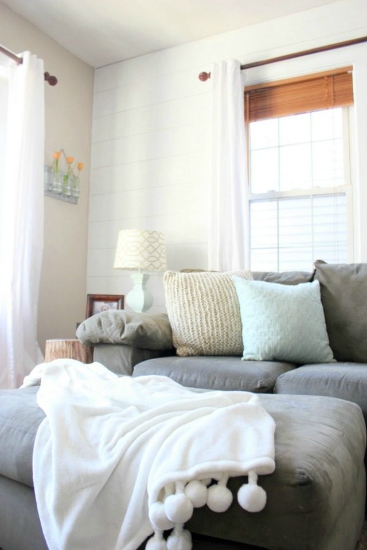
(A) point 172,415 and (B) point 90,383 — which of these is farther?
(B) point 90,383

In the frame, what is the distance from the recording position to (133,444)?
98 centimetres

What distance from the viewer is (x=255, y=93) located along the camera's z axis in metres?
3.57

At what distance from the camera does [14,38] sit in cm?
342

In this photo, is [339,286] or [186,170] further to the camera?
[186,170]

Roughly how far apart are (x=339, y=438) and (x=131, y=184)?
10.8 ft

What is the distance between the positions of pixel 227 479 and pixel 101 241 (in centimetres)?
340

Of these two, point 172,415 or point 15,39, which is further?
point 15,39

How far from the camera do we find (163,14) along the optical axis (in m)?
3.46

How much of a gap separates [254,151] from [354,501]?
2.93 metres

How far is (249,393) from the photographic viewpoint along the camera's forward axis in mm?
1287

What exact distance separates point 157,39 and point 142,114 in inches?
23.9

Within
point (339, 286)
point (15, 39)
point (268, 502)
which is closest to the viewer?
point (268, 502)

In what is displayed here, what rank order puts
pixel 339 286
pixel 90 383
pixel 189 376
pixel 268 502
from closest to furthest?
pixel 268 502 → pixel 90 383 → pixel 189 376 → pixel 339 286

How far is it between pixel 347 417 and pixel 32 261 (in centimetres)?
260

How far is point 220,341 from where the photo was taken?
2213mm

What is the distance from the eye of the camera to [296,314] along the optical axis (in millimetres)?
2078

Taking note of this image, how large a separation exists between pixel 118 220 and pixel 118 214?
0.17 ft

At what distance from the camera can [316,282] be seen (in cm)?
229

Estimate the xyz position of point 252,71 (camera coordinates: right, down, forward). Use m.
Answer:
(0.53, -1.58, 3.54)

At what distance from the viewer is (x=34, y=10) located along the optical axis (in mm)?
3393

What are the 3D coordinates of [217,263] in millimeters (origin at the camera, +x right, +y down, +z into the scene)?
(250, -86, 3350)

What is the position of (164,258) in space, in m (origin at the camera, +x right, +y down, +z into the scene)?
(-0.14, -0.13, 3.39)
